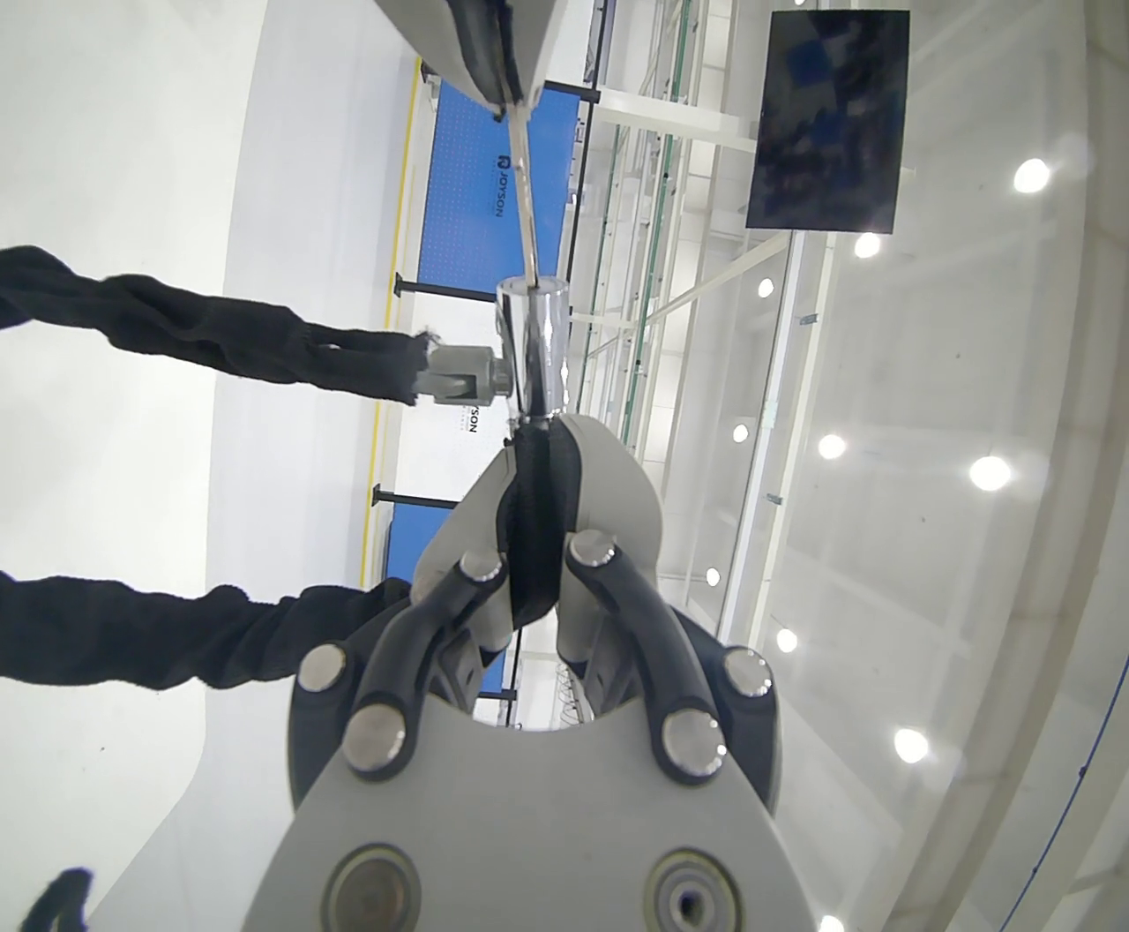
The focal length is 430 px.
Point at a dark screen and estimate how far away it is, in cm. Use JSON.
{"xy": [830, 118], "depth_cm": 243.7}
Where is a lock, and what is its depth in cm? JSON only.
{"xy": [530, 343], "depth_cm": 10.3}
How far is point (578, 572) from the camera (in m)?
0.084
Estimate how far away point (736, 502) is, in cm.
422.3
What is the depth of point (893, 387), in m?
3.512
